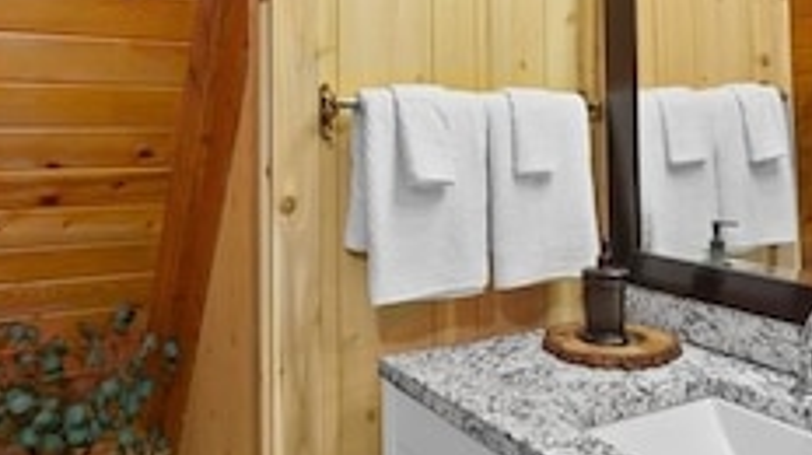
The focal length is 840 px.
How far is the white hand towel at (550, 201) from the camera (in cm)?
155.3
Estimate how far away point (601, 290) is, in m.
1.51
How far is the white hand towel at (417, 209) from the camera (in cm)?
145.1
